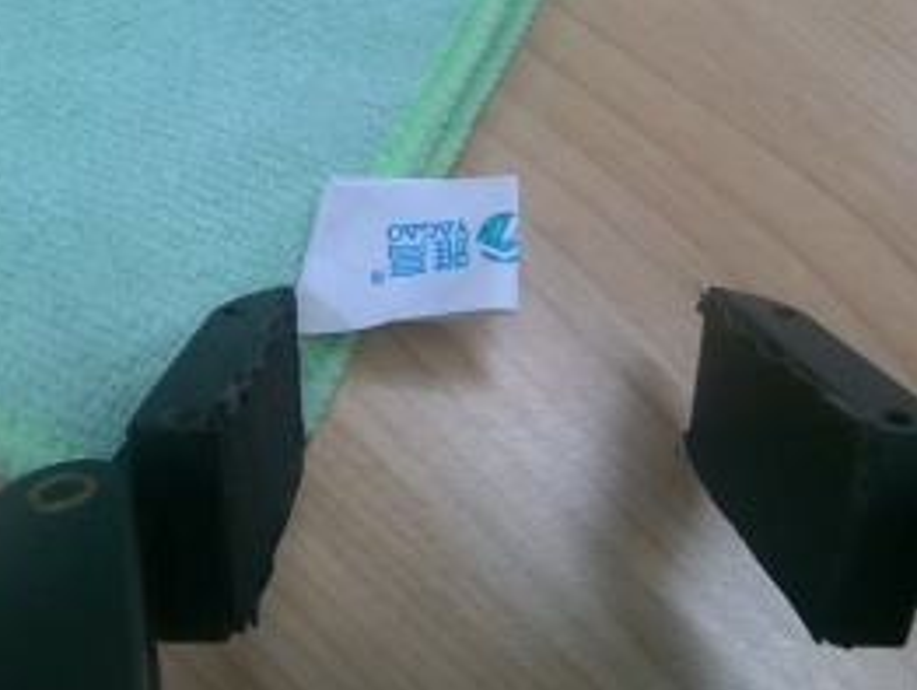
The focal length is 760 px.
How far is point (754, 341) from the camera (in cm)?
8.1
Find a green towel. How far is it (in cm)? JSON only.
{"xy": [43, 82], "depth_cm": 12.7}
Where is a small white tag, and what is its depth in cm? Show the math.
Location: (414, 243)
Edge pixels: (304, 256), (518, 251)
Size in the image = √((518 - 304)² + (256 - 251)²) = 214 px
Physical size ≈ 2.7 cm
Distance from the camera = focal length × physical size / size in the image = 760 × 2.7 / 214 = 9.6 cm
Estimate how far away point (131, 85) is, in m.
0.127
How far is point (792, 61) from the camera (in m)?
0.139
